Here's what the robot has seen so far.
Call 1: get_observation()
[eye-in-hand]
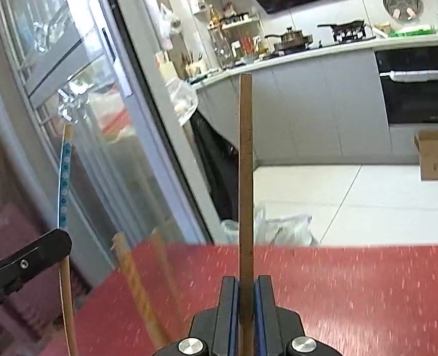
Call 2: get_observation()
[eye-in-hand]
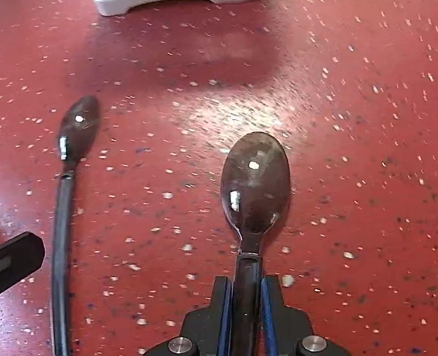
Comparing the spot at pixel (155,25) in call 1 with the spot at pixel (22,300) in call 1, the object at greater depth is the spot at pixel (155,25) in call 1.
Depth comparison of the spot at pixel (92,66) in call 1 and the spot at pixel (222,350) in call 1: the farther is the spot at pixel (92,66) in call 1.
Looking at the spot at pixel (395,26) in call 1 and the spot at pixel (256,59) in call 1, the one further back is the spot at pixel (256,59) in call 1.
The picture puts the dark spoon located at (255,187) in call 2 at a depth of 0.14 m.
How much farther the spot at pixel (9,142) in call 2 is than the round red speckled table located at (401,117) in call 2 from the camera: 0.06 m.
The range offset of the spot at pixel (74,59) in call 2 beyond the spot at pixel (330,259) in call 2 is 0.10 m.
